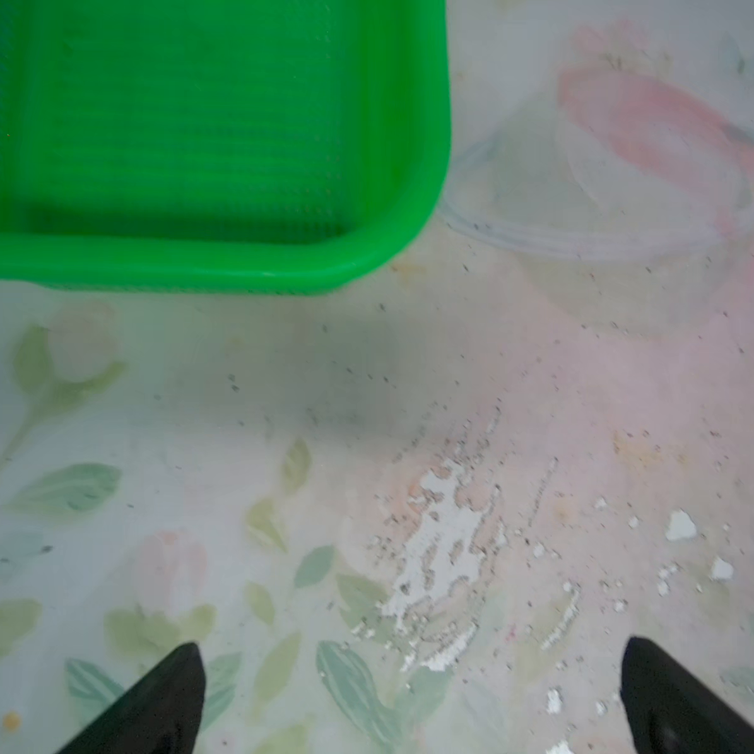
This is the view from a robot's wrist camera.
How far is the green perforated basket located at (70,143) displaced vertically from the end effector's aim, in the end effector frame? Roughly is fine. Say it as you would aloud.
up eleven centimetres
